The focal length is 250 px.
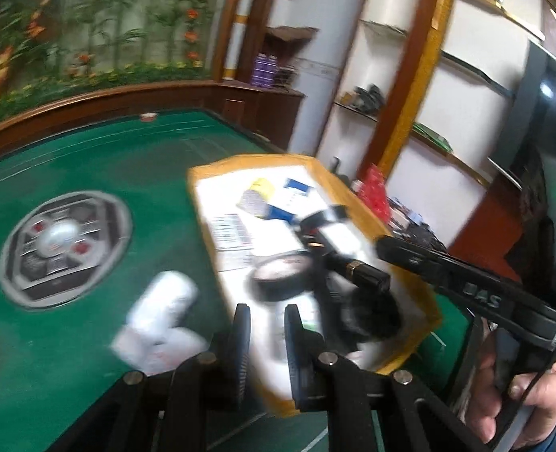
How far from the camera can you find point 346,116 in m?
1.289

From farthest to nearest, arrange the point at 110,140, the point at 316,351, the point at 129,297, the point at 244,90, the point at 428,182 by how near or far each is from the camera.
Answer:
the point at 244,90
the point at 428,182
the point at 110,140
the point at 129,297
the point at 316,351

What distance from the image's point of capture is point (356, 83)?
3.782 feet

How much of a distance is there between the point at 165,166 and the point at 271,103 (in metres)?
1.246

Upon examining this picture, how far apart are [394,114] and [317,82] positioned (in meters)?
0.642

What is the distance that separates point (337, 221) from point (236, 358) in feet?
0.669

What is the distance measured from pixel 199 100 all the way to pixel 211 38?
40.0cm

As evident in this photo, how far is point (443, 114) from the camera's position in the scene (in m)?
0.940

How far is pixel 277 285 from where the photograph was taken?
0.638 ft

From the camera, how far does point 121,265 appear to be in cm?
20.7

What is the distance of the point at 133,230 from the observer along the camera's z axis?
0.247 meters

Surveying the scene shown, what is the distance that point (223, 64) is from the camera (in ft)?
3.915

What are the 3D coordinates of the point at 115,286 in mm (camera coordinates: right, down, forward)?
(-151, 54, 188)

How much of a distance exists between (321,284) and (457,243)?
4.105 ft

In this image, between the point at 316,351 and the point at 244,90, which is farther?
the point at 244,90

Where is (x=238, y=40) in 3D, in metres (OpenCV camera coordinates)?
(-0.231, -1.196, 1.242)

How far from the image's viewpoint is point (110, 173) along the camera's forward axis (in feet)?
1.051

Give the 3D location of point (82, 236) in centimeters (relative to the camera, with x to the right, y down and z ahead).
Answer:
(-22.2, 0.7, 21.6)

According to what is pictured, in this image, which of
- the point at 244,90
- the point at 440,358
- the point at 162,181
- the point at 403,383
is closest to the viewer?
the point at 403,383

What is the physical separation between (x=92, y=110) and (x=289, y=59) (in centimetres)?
128.5

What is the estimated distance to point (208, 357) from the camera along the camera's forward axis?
0.075 metres

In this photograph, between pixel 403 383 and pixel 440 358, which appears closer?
pixel 403 383
